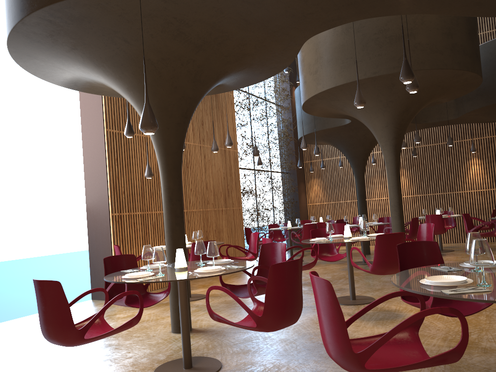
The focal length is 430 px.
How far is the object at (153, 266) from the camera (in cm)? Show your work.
Opposite edges: (140, 268), (166, 264)
Physical size ≈ 32.5 cm
Size in pixels = sqrt((166 - 140)^2 + (268 - 264)^2) = 26 px
Distance = focal length * physical size / size in pixels = 430 * 32.5 / 26 = 537.5 cm
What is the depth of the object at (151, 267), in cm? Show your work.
Opposite edges: (139, 268), (167, 264)
Physical size ≈ 34.1 cm
Size in pixels = sqrt((167 - 139)^2 + (268 - 264)^2) = 28 px
Distance = focal length * physical size / size in pixels = 430 * 34.1 / 28 = 523.7 cm
